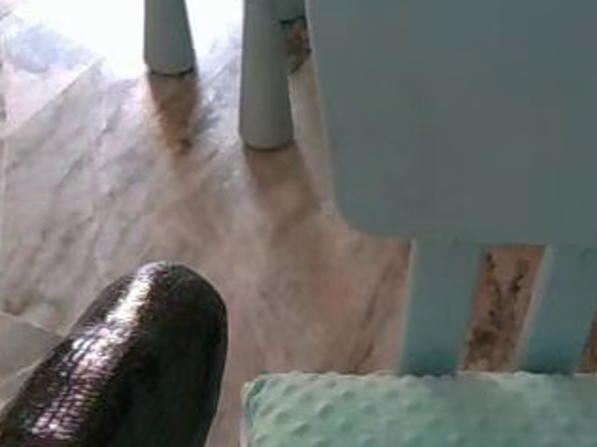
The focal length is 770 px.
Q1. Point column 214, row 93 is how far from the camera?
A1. 128.0 centimetres

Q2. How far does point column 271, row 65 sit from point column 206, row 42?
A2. 31.0 centimetres

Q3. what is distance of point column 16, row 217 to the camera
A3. 110.4 centimetres

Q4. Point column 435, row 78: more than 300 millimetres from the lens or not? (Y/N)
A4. Y

